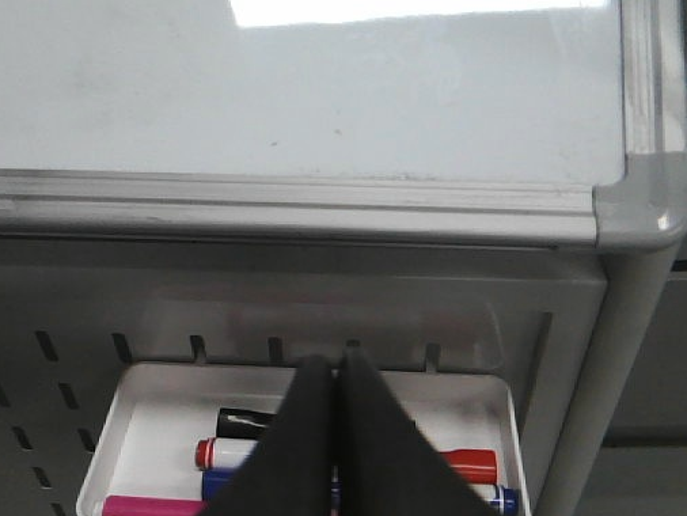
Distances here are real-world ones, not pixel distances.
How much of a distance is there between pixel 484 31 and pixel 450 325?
0.144m

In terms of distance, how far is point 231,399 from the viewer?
1.163 ft

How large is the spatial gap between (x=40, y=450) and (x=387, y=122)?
1.038ft

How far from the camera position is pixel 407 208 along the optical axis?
21.7 cm

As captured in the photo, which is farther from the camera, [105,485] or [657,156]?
[105,485]

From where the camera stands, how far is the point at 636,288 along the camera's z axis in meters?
0.279

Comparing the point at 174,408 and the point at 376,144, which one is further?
the point at 174,408

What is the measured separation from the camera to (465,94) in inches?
8.79

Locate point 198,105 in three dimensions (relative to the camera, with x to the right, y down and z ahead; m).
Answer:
(-0.050, -0.053, 0.226)

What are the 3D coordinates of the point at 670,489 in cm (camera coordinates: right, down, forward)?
(53.2, 37.6, 112.0)

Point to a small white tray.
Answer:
[274,389]

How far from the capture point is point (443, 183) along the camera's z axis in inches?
8.61

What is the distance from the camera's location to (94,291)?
11.99 inches

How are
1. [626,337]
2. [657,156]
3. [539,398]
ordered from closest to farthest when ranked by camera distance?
[657,156] < [626,337] < [539,398]

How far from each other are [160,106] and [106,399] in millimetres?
209

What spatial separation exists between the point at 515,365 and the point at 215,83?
0.207 meters

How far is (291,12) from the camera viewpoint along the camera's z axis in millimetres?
229

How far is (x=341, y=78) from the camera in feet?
0.741
